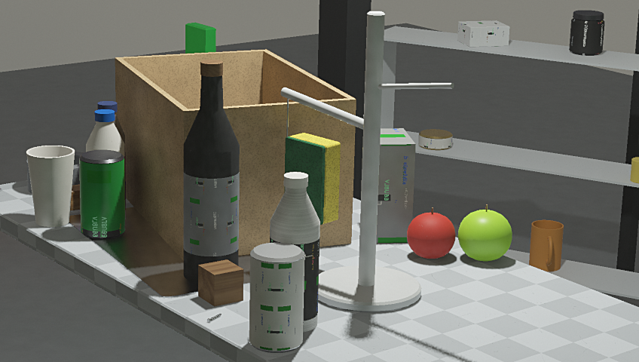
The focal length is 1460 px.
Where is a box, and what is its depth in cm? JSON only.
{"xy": [395, 185], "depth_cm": 216.0}
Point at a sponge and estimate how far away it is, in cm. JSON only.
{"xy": [319, 171], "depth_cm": 199.6}
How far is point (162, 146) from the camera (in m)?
2.13
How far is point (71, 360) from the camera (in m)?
3.71
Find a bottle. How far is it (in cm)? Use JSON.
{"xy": [210, 179], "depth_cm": 195.2}
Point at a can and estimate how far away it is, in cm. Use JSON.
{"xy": [276, 297], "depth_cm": 174.9}
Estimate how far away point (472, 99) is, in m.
6.64
